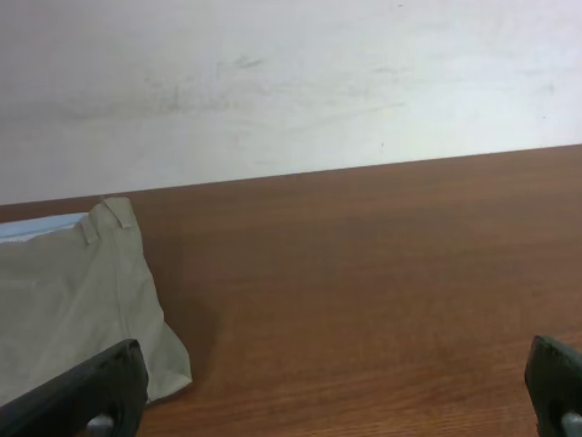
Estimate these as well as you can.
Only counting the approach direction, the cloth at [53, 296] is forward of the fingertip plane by 22.4 cm.
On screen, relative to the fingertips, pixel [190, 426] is lower.
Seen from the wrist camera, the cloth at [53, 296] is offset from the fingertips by 26.8 cm left.
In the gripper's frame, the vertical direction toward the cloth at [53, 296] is down.
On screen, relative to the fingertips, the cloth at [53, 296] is higher.
